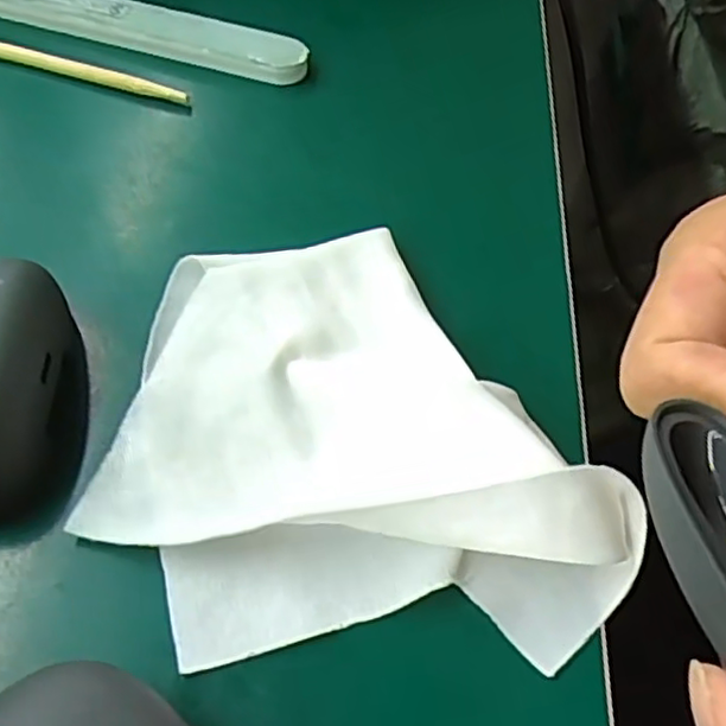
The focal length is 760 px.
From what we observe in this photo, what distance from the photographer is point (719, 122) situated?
1182mm

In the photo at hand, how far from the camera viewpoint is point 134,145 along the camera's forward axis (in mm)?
258

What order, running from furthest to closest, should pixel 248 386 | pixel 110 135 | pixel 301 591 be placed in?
pixel 110 135 → pixel 248 386 → pixel 301 591

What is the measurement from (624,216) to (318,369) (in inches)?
42.42

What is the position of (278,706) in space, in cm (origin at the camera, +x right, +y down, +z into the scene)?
(-1.8, 7.3, 15.8)

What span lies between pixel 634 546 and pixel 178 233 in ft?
0.549

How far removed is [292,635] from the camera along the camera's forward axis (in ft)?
0.537

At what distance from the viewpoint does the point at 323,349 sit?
0.201m

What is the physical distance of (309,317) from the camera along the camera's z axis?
20.8cm

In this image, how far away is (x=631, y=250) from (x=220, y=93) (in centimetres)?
99.3

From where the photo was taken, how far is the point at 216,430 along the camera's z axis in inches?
7.48

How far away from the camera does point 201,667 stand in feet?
0.520

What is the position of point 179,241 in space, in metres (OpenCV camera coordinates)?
(-0.060, -0.039, 0.249)

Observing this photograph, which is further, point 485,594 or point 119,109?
point 119,109

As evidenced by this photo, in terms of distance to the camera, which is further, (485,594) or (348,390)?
(348,390)

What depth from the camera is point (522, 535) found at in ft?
0.525

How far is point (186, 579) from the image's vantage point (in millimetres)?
170

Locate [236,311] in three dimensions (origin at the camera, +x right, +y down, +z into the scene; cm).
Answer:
(-3.4, -1.4, 20.7)

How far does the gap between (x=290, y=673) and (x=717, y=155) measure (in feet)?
4.031

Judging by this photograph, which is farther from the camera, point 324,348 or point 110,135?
point 110,135

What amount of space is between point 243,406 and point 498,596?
7.8cm

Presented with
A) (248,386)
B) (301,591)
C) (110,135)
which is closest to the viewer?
(301,591)

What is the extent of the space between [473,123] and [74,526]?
0.622ft
